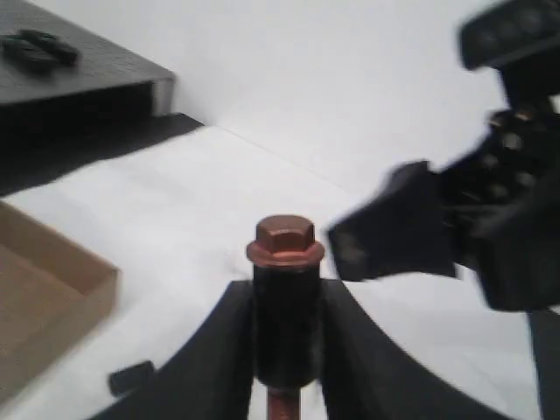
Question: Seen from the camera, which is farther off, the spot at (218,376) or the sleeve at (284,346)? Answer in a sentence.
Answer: The farther one is the sleeve at (284,346).

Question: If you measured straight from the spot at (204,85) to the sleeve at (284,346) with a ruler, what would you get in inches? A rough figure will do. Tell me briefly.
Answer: Straight line: 31 in.

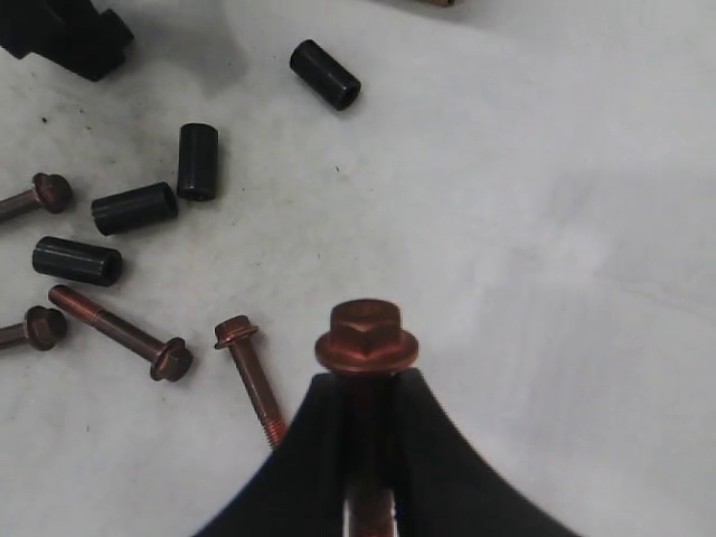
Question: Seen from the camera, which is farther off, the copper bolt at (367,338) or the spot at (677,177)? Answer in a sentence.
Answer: The farther one is the spot at (677,177).

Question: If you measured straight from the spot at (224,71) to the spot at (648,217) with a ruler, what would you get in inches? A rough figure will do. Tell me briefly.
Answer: Straight line: 9 in.

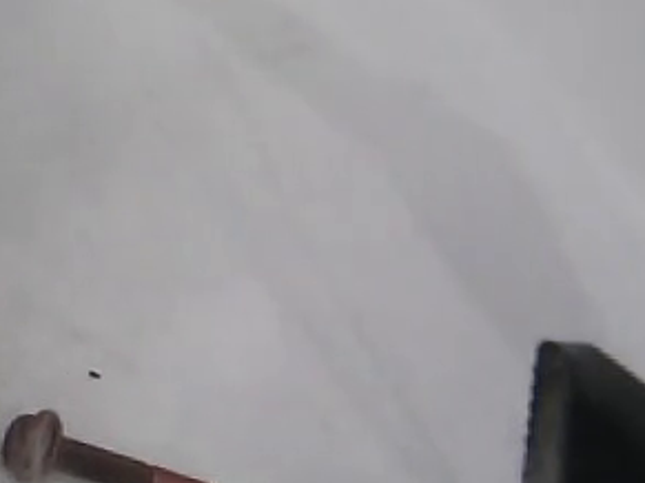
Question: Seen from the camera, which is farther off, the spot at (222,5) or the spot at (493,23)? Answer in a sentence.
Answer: The farther one is the spot at (493,23).

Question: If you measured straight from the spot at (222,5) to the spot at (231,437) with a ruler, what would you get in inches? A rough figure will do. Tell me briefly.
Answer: Straight line: 9 in.

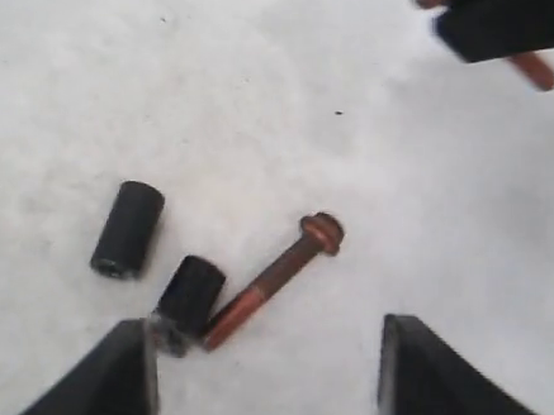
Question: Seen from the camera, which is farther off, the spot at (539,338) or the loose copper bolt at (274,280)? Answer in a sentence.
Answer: The farther one is the spot at (539,338).

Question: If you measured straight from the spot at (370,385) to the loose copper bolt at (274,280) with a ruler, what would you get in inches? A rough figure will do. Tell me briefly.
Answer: Straight line: 2 in.

